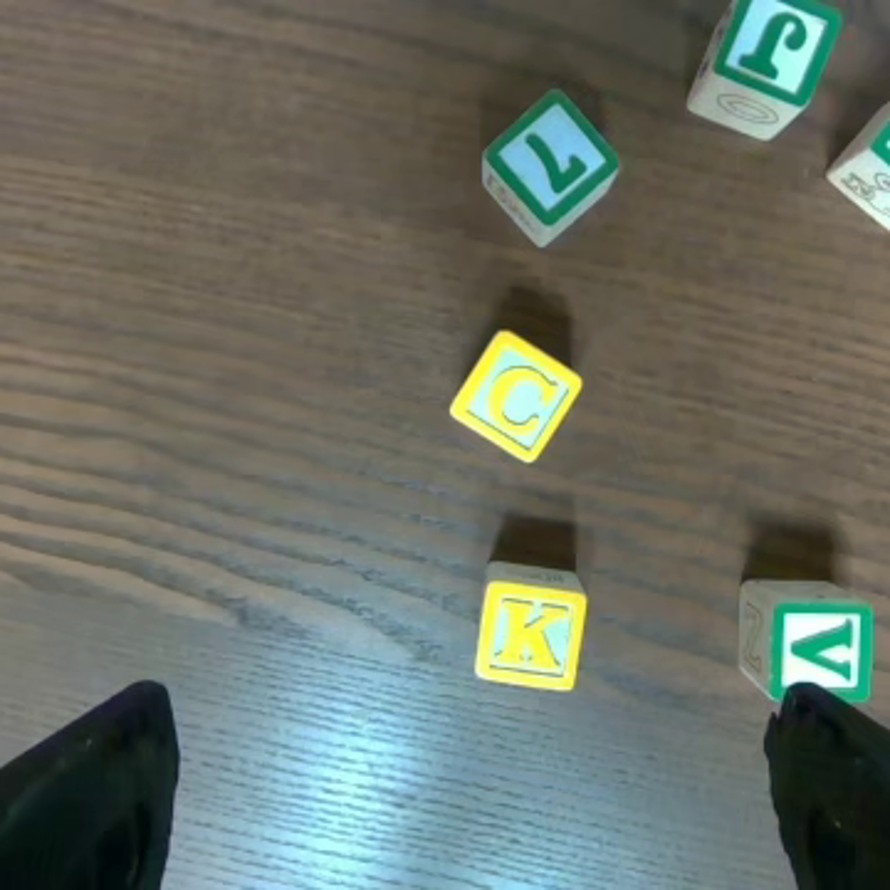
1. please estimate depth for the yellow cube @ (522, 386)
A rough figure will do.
24 centimeters
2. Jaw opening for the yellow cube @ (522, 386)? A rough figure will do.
3 centimeters
